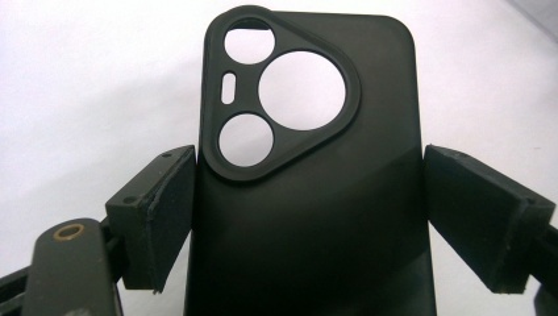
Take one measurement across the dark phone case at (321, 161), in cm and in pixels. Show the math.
Physical span ≈ 7.2 cm
Opposite edges: (199, 161), (421, 161)
Span in pixels = 421 - 199 = 222 px
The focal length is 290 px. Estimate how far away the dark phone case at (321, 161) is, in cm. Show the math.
Depth = focal length * physical span / span in pixels = 290 * 7.2 / 222 = 9.4 cm
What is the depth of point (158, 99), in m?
0.18
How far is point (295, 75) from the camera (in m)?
0.21
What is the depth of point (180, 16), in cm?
21.6
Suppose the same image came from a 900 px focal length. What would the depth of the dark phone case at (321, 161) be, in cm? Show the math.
Depth = focal length * physical span / span in pixels = 900 * 7.2 / 222 = 29.2 cm
